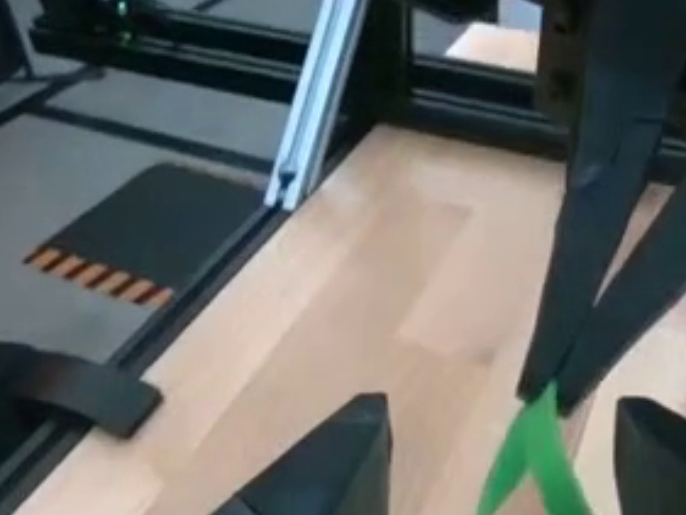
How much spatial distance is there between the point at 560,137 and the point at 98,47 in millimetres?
341

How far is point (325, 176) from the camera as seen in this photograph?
473mm

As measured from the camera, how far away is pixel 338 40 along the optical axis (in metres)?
0.453

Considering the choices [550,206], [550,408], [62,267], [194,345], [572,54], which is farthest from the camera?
[62,267]

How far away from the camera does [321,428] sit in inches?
3.74

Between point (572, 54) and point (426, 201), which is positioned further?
point (426, 201)

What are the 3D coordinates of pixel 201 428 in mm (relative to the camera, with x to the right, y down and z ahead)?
(-56, 69, 323)

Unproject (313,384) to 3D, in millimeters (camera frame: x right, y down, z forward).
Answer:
(-12, 54, 339)

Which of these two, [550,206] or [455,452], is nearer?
[455,452]

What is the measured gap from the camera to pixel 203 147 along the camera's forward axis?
2.114 metres

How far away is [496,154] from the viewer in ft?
1.591

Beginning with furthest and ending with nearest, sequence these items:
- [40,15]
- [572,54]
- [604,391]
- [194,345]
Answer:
[40,15]
[194,345]
[604,391]
[572,54]

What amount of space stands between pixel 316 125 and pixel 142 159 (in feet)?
5.592

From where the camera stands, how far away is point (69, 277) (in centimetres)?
170.0

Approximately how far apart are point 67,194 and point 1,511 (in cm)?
176.0

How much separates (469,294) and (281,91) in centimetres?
22.9

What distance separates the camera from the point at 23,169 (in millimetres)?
2050

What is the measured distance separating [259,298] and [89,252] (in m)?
1.468

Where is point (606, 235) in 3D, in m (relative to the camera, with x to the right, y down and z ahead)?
(0.046, -0.004, 0.133)

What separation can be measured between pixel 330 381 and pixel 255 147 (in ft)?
5.942

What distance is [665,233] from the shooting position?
13.0 cm

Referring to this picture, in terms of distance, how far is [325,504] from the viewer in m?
0.073

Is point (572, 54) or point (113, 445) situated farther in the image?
point (113, 445)
